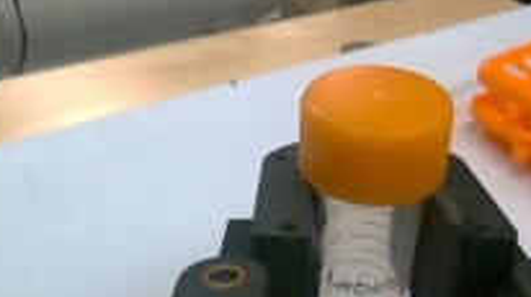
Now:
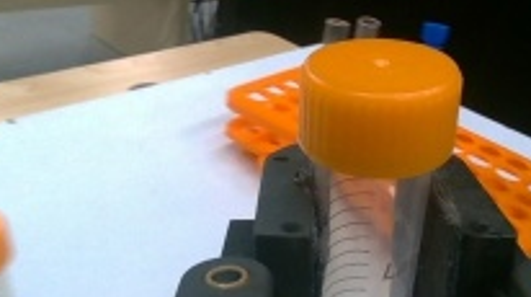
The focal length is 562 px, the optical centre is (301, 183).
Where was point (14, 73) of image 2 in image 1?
[183, 14]
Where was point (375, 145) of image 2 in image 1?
moved
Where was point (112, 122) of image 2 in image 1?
hidden
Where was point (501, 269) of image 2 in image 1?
on the gripper
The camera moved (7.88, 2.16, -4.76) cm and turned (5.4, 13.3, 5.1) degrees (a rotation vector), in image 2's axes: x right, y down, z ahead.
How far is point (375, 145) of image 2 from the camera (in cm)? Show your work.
In image 1: it moved, so can't triangulate
Depth ~ 7.2 cm
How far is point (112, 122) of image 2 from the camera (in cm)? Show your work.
In image 1: hidden, so can't triangulate
Depth ~ 44.5 cm
